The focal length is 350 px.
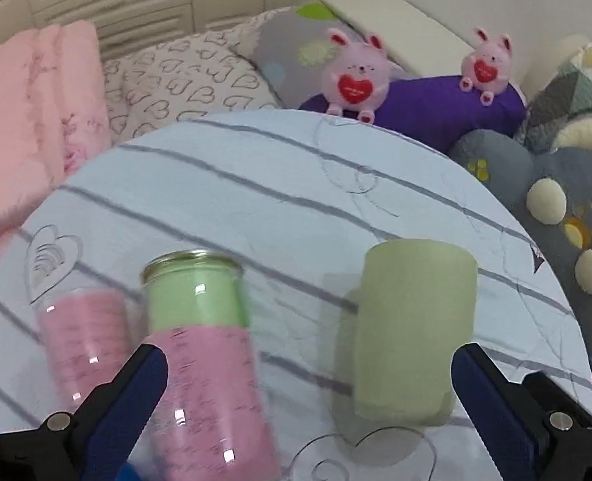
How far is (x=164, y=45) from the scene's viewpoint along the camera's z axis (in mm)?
1158

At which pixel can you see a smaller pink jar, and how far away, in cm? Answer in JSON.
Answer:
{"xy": [85, 345], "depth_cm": 16.5}

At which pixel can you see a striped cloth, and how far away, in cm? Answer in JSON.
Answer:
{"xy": [258, 169], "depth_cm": 30.1}

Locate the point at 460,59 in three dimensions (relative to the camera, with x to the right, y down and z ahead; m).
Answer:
(0.528, -0.593, 0.938)

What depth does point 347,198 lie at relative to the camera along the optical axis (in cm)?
29.2

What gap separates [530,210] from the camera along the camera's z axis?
1.969ft

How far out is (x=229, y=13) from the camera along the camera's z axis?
1541mm

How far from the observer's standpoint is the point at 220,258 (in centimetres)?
19.9

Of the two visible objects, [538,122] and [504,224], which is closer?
[504,224]

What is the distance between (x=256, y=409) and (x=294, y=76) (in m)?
0.958

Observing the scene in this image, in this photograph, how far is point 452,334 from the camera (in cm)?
17.5

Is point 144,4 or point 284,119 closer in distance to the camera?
point 284,119

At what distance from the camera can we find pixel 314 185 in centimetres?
29.7

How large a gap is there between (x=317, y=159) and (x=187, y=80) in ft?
3.074

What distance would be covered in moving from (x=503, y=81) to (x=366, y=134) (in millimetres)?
531

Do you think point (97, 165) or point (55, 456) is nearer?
point (55, 456)

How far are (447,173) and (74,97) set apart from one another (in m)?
0.872

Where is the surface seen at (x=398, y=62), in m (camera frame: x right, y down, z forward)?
(0.296, -0.524, 0.901)

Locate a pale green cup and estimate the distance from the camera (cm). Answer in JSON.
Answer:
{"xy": [414, 334], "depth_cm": 17.5}

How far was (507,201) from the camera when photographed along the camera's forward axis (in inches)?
25.09
